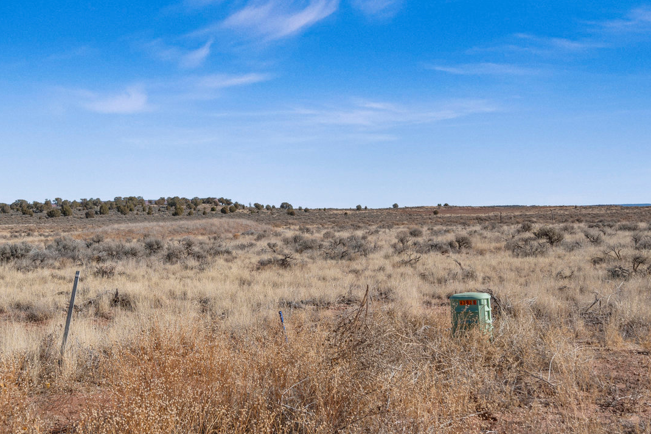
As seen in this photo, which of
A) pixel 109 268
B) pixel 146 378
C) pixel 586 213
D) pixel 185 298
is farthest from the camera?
pixel 586 213

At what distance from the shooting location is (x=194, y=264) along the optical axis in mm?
20216

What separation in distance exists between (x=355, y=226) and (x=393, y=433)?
48573 millimetres

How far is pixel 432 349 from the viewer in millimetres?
6695

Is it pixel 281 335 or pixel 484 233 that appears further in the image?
pixel 484 233

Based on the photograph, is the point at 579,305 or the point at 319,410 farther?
the point at 579,305

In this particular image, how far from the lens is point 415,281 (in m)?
15.4

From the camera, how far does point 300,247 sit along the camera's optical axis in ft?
88.8

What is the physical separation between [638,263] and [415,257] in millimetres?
7223

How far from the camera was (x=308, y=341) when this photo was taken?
18.6 feet

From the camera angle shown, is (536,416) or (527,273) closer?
(536,416)

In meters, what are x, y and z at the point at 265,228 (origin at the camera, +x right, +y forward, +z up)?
(-5.00, 46.53, -1.03)

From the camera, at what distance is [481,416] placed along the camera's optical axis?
213 inches

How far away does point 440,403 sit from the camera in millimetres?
4956

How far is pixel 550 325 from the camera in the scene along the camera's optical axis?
9.22 metres

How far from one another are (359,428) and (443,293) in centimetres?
988

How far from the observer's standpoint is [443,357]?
676 cm

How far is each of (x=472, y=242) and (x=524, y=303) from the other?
17364mm

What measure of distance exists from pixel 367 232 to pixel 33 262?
2287 cm

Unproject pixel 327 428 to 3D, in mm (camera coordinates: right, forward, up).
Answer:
(8, 4187, -1593)

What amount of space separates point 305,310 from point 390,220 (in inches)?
2197

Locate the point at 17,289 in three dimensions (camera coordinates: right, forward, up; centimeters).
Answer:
(-825, 1434, -194)

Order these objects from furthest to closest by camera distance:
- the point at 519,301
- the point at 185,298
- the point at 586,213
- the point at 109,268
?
1. the point at 586,213
2. the point at 109,268
3. the point at 185,298
4. the point at 519,301
